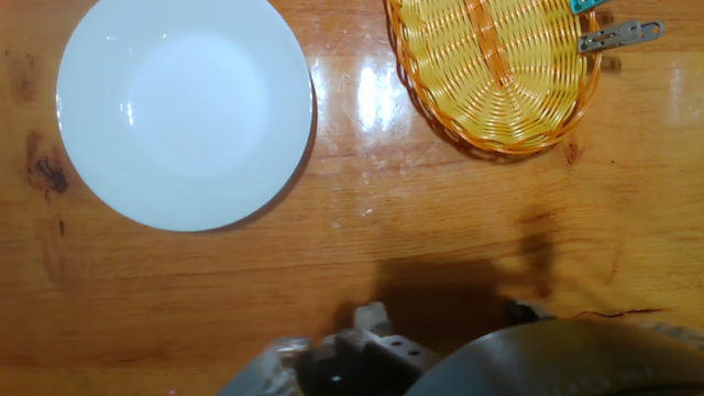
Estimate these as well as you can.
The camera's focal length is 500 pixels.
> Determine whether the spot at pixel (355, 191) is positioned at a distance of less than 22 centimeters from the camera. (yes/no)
no
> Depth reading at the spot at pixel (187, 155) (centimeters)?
42.6 centimeters
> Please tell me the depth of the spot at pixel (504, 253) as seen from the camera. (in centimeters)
42.6 centimeters
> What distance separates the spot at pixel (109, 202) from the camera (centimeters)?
40.2 centimeters
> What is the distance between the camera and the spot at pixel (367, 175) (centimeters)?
42.6 centimeters
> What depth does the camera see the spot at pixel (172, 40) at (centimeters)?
41.7 centimeters
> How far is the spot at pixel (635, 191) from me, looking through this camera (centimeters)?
41.8 centimeters
